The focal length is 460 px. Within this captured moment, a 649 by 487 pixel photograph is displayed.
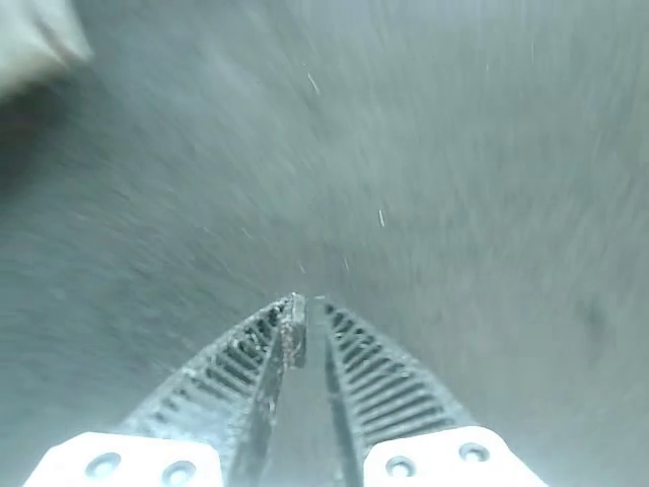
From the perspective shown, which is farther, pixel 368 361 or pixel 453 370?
pixel 453 370

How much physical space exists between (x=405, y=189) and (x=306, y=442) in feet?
0.323

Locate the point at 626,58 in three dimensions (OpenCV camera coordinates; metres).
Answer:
(0.121, -0.077, 0.191)

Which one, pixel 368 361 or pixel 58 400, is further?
pixel 58 400

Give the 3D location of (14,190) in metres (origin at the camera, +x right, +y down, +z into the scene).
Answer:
(-0.109, -0.018, 0.155)

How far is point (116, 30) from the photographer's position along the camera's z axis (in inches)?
6.37

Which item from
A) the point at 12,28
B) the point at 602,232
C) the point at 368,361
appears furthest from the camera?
the point at 602,232

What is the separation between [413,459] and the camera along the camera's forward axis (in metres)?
0.077

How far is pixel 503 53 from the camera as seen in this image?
0.183m

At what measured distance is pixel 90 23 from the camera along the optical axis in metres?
0.161

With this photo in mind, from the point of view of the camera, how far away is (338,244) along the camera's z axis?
0.170m

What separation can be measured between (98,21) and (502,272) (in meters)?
0.174

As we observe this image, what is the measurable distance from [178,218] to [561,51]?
6.47 inches

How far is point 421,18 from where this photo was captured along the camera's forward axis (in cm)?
17.8

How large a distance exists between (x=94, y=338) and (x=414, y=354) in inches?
4.46

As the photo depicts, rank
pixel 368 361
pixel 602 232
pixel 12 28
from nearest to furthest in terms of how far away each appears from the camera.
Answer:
pixel 368 361, pixel 12 28, pixel 602 232

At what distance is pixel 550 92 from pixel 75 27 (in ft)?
0.589

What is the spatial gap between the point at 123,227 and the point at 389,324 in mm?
101

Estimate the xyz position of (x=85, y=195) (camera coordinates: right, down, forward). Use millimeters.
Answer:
(-86, -17, 158)

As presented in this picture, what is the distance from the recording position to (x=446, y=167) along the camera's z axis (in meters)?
0.177

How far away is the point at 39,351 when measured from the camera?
0.506 ft

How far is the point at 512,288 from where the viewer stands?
7.04 inches
